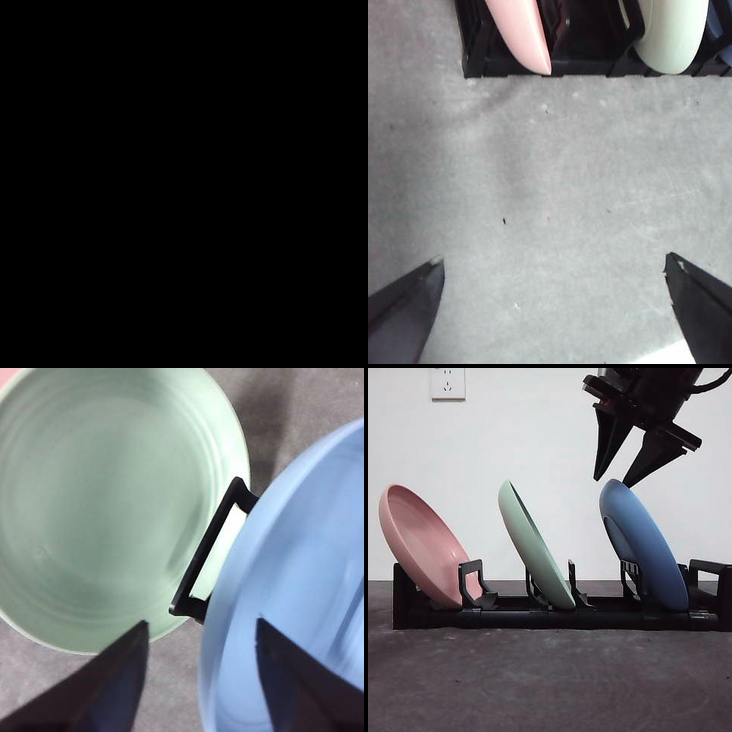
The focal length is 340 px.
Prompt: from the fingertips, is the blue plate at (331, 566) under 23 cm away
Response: Yes

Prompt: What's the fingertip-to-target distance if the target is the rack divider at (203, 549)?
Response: Around 11.1 cm

